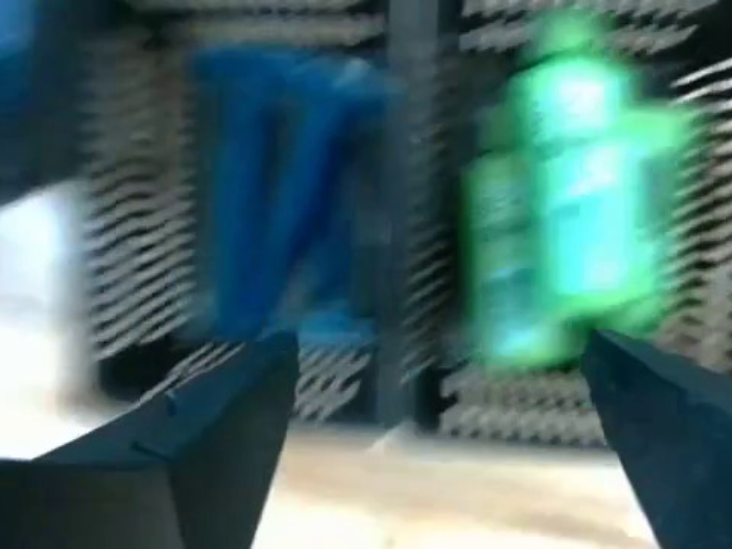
depth of the green bottle located at (568, 199)
Use inches. Reply in plain English.
Answer:
The picture puts the green bottle located at (568, 199) at a depth of 6.5 inches.
Depth reading at point (89, 29) (inches)? Reply in plain English.
Answer:
Judging by eye, point (89, 29) is 7.4 inches from the camera.
How far apart, point to point, are the green bottle located at (568, 199) and point (604, 497) (inches)? Reply in plain English.
Answer:
Going straight from the green bottle located at (568, 199) to point (604, 497) covers 5.5 inches.
For this image, determine the depth of point (241, 378). Use inches. Reply in plain English.
Answer:
The camera is separated from point (241, 378) by 3.2 inches.
